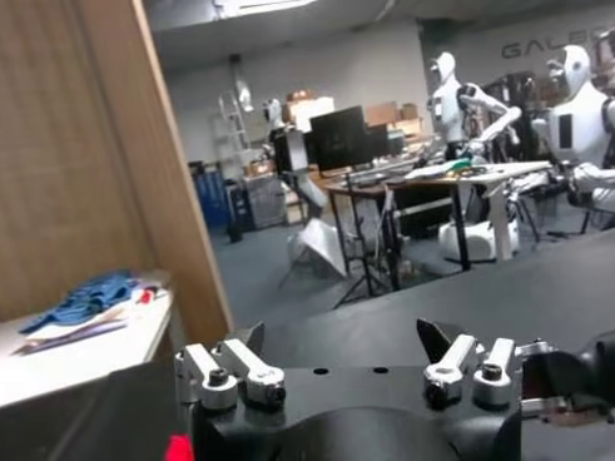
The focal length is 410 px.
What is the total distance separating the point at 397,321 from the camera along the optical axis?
59.9 cm

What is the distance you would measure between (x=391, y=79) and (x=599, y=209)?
16.341 ft

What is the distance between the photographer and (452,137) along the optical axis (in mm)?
2898

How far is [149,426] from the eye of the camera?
484 millimetres

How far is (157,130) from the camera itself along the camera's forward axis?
3.389 ft

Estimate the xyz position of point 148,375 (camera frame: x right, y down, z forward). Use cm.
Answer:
(-23.4, 21.3, 61.4)

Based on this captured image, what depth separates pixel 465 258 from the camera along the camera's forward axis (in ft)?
8.29

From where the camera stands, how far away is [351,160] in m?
2.30

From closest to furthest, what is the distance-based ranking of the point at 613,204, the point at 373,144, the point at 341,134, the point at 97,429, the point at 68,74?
1. the point at 97,429
2. the point at 68,74
3. the point at 613,204
4. the point at 341,134
5. the point at 373,144

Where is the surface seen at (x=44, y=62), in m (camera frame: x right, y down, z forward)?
(-0.779, -0.499, 1.248)

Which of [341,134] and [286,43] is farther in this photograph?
[286,43]

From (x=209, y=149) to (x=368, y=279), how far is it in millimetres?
4955

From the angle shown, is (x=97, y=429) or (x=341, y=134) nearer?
(x=97, y=429)

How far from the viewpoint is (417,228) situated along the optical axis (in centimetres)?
411.4

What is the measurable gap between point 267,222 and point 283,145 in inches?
132.93

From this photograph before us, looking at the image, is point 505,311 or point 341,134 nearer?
point 505,311

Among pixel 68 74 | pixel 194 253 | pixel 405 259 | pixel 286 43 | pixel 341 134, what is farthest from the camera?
pixel 286 43

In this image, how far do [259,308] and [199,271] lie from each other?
208.7 centimetres

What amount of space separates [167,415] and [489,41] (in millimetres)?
7031

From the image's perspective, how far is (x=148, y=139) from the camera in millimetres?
1110

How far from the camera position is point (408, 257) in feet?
11.33

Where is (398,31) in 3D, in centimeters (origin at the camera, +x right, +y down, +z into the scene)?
(139.5, -301.6, 618.1)

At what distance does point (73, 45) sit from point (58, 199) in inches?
18.50
